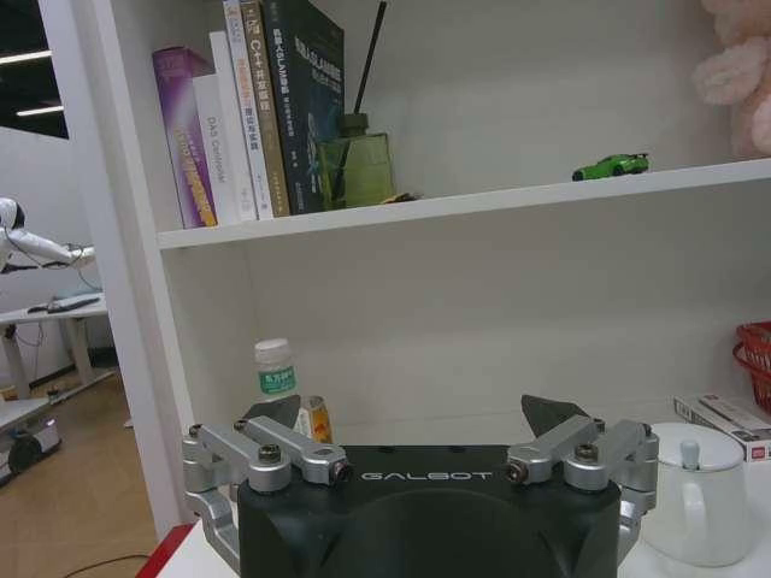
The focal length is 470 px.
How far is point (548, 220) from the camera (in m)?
0.701
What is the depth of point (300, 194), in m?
0.541
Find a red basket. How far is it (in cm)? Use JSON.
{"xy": [753, 352], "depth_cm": 63.9}
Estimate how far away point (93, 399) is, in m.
3.455
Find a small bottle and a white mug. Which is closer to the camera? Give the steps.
Small bottle: pixel (277, 379), depth: about 54.8 cm
White mug: pixel (696, 524), depth: about 40.3 cm
Depths: 40.3 < 54.8
Closer to the camera: white mug
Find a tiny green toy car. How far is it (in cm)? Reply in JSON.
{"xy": [617, 165], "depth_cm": 50.3}
